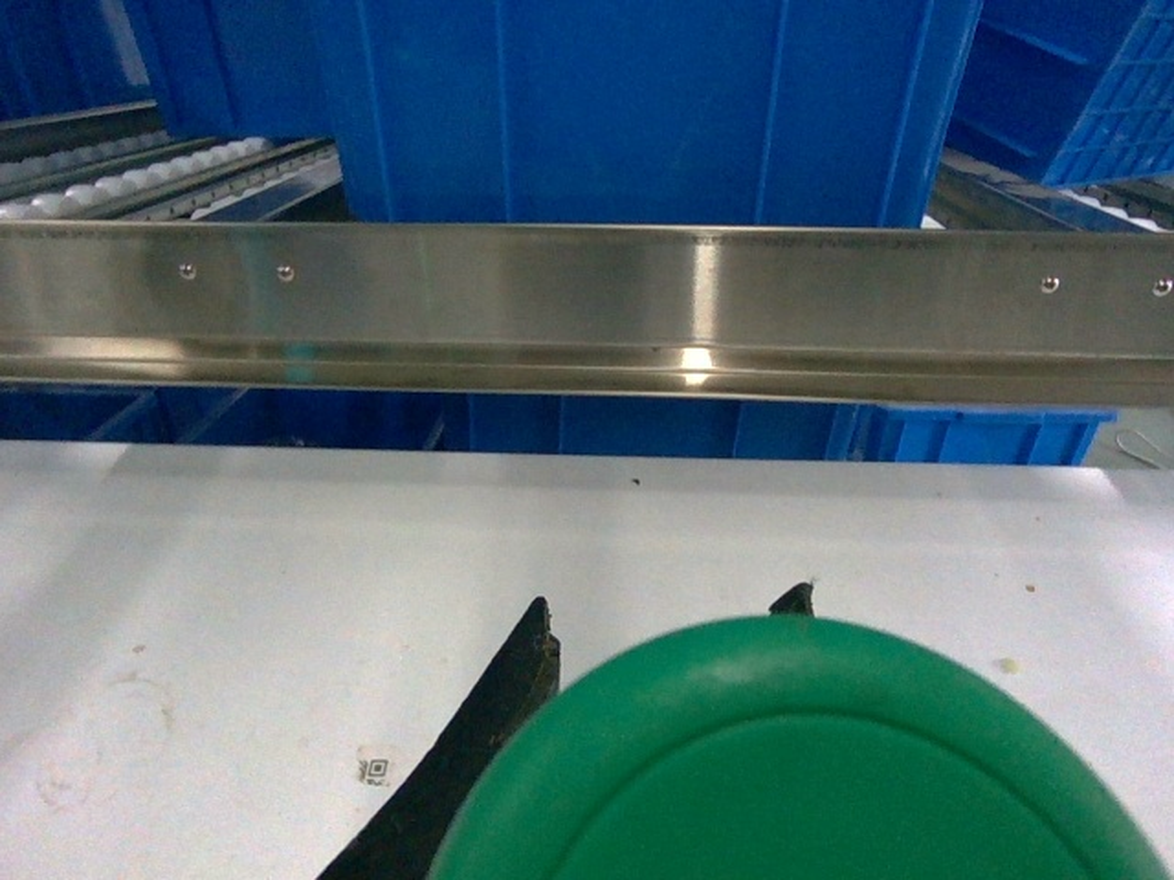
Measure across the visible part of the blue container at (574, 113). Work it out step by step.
Real size ≈ 31.2 cm
Edges: (332, 113), (949, 113)
Apparent size = 949 - 332 = 617 px
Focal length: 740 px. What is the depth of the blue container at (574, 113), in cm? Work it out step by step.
Distance from the camera = focal length · real size / apparent size = 740 · 31.2 / 617 = 37.4 cm
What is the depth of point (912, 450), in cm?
96.6
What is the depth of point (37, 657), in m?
0.39
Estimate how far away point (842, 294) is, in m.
0.39
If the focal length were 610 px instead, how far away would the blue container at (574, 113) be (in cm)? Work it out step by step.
Distance from the camera = focal length · real size / apparent size = 610 · 31.2 / 617 = 30.8 cm
